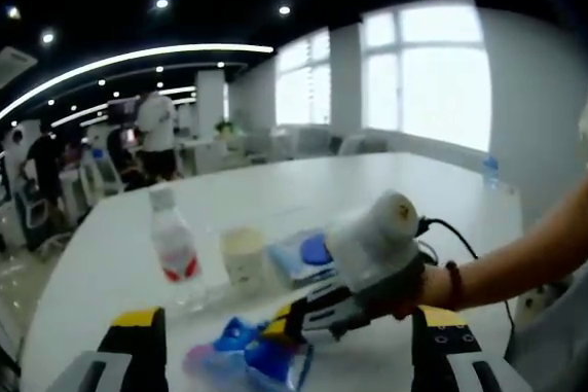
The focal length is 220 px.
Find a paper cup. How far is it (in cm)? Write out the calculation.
Pixel: (243, 243)
Edge pixels: (242, 227), (242, 293)
Size in the image = 293 - 227 = 66 px
Actual size ≈ 9.7 cm
Distance = focal length * actual size / size in the image = 220 * 9.7 / 66 = 32.3 cm
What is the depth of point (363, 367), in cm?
18.8
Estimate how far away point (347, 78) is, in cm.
257.3
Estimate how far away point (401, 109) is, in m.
2.102
